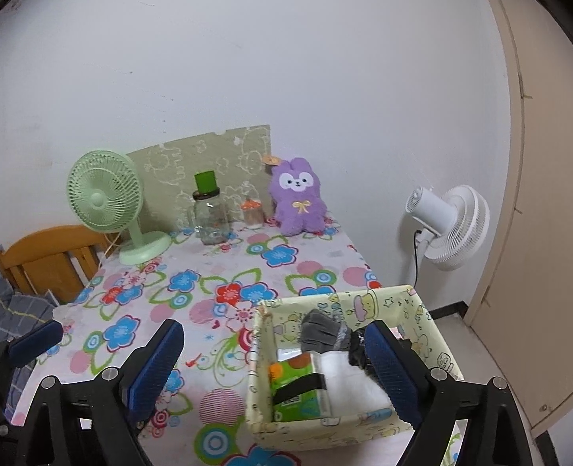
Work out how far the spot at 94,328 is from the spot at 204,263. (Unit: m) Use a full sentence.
The spot at 204,263 lies at a distance from the spot at 94,328 of about 0.297 m.
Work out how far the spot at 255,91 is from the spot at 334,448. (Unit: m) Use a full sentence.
The spot at 334,448 lies at a distance from the spot at 255,91 of about 0.767 m.
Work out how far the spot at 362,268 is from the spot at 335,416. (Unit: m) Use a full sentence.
The spot at 335,416 lies at a distance from the spot at 362,268 of about 0.336 m.
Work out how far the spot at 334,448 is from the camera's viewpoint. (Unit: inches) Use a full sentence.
Relative to the camera, the spot at 334,448 sits at a depth of 7.2 in.
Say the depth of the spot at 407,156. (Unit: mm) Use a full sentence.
The spot at 407,156 sits 731 mm from the camera.
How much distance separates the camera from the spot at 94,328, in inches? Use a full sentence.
The spot at 94,328 appears at a camera distance of 13.9 in.
